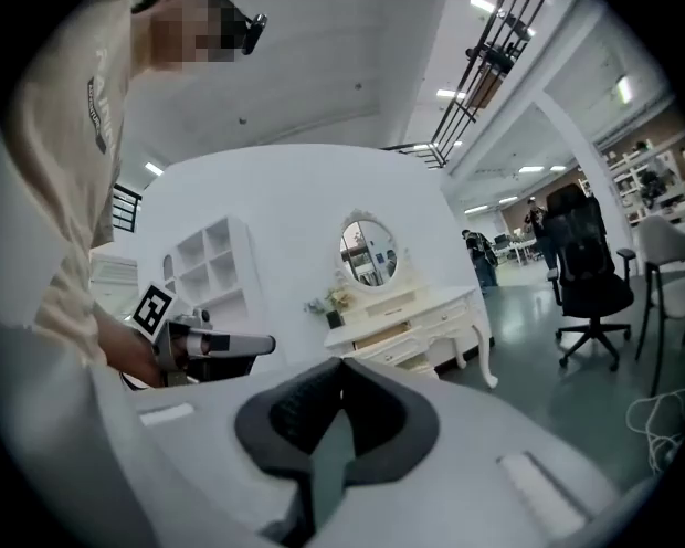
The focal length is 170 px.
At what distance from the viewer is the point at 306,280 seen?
1.404 m

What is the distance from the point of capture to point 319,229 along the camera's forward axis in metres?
1.453

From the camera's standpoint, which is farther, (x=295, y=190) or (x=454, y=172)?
(x=454, y=172)

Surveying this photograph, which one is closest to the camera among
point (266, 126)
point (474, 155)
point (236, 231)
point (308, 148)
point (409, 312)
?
point (409, 312)

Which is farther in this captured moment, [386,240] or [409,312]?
[386,240]

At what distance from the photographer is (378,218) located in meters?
1.441

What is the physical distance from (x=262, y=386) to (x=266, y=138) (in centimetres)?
516.6

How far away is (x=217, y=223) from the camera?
1230mm

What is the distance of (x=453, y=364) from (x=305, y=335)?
140.1 cm

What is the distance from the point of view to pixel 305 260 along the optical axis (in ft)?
4.678

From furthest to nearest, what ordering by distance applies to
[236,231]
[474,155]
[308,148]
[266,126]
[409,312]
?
[266,126]
[474,155]
[308,148]
[236,231]
[409,312]

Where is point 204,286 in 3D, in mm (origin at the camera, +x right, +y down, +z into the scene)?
(-1349, 124, 1367)

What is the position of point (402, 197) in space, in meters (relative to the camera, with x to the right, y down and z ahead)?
(0.577, -0.736, 1.472)

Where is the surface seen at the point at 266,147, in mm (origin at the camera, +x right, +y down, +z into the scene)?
(-896, -1506, 1610)

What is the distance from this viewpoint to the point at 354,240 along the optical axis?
1.449 meters

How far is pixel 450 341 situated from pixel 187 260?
2628mm

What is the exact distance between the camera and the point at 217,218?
150.8 centimetres

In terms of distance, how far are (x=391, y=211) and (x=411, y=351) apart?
3.932 ft

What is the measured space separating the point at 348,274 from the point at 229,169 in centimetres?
190.0

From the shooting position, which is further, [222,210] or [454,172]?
[454,172]

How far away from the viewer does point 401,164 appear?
1.532m

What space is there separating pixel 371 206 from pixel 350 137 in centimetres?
368.4

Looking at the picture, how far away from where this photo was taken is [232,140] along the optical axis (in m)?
2.978
